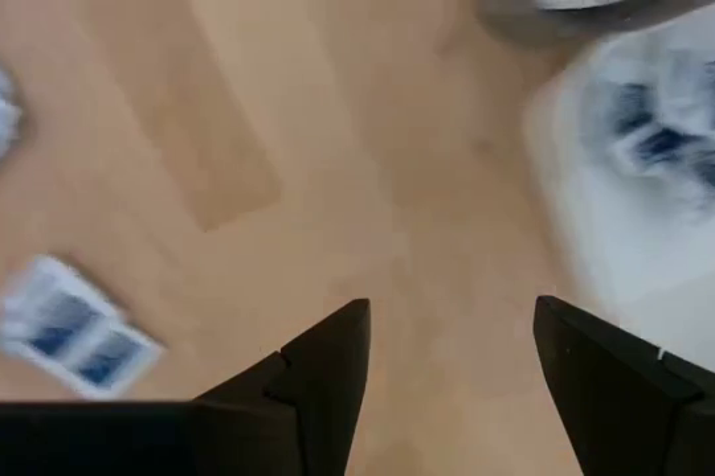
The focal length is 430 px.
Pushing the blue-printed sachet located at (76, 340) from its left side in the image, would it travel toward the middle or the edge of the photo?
the middle
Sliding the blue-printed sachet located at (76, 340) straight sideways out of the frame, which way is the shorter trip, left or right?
left
